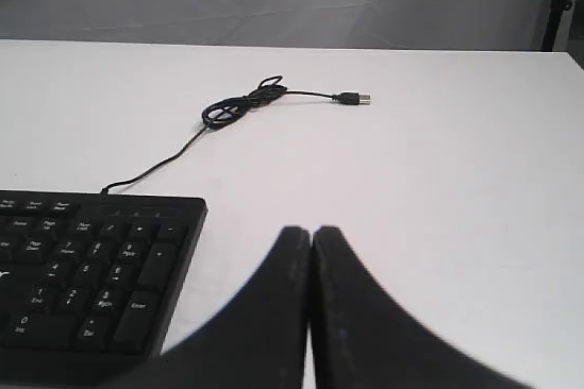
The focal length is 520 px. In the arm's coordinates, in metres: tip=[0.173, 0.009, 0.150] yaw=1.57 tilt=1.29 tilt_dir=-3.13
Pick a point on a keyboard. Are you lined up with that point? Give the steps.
Keyboard: at (69, 277)
Where the gripper would land if lowered straight down: below the image
Gap right in the image ≈ -0.135 m
Gap up in the image ≈ 0.123 m
Image right, in the arm's axes = (cos(yaw), sin(yaw)) = (cos(1.57), sin(1.57)) = (0.001, 1.000)
Image up, in the arm's axes = (-sin(yaw), cos(yaw)) = (-1.000, 0.001)
Move = gap right × image right + gap up × image up = -0.135 × (0.001, 1.000) + 0.123 × (-1.000, 0.001) = (-0.123, -0.135) m
New position = tip + move = (0.173, 0.009) + (-0.123, -0.135) = (0.050, -0.126) m
Distance to move = √((-0.123)² + (-0.135)²) = 0.183 m
Lined up (within 0.02 m)? 0.183 ≥ 0.02, so no
